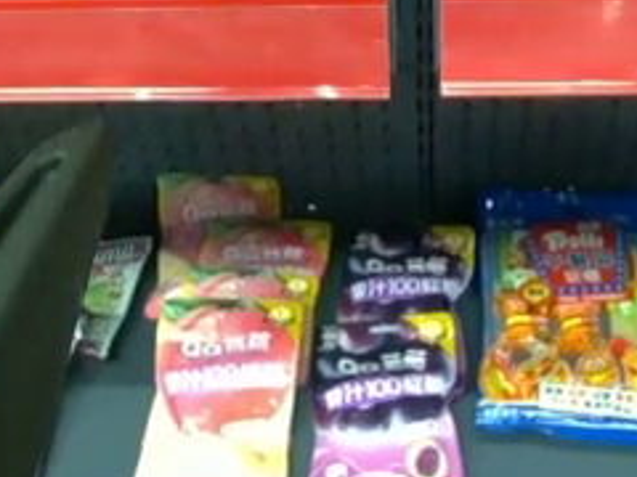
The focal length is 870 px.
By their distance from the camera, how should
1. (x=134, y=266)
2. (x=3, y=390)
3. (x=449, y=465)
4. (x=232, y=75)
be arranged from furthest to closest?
(x=134, y=266), (x=449, y=465), (x=232, y=75), (x=3, y=390)

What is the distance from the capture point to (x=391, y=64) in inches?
12.58

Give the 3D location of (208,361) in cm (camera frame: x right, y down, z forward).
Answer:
(-8.2, 9.3, 66.9)

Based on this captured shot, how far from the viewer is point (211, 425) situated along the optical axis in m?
0.645

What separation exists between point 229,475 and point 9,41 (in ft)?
1.261

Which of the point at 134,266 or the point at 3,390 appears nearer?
the point at 3,390

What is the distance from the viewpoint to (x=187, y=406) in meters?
0.654

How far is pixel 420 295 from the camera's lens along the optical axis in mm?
711

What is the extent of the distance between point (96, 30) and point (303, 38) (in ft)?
0.258

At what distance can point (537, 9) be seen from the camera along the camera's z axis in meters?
0.300

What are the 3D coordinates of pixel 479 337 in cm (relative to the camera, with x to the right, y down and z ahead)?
(12.9, 7.9, 68.4)

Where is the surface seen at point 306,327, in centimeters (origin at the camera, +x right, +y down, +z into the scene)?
(-0.8, 7.0, 68.9)

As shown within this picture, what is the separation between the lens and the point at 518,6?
30.1cm

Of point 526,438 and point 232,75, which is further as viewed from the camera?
point 526,438

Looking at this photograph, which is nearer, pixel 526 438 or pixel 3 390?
pixel 3 390

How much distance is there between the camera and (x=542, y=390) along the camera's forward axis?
622mm

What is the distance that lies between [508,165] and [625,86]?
0.452m

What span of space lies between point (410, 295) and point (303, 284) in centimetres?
8.8

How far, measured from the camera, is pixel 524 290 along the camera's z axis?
2.238ft

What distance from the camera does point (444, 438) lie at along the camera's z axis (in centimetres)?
62.2

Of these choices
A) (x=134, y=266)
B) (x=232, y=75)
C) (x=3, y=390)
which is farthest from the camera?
(x=134, y=266)

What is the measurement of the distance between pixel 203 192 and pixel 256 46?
485 millimetres

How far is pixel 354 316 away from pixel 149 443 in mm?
185
